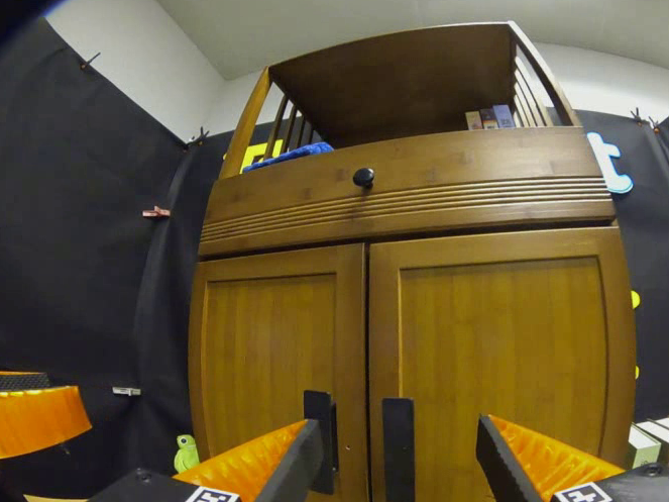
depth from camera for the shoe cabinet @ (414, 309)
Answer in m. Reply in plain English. The shoe cabinet @ (414, 309) sits 0.318 m from the camera.
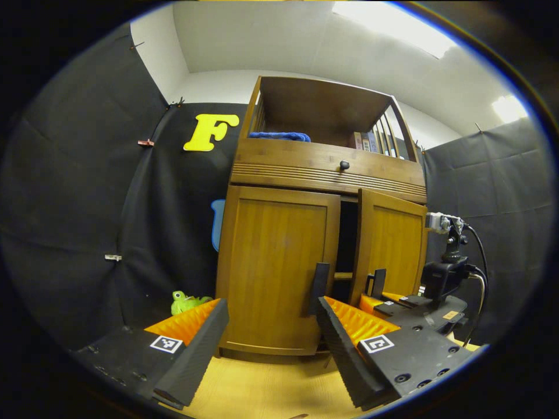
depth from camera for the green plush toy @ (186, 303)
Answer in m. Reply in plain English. The green plush toy @ (186, 303) sits 0.440 m from the camera.
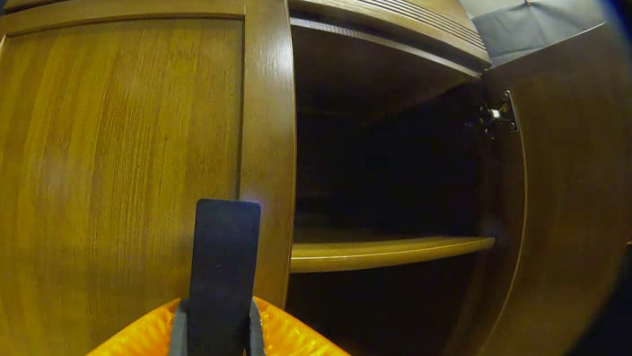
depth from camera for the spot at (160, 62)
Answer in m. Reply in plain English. The spot at (160, 62) sits 0.152 m from the camera.
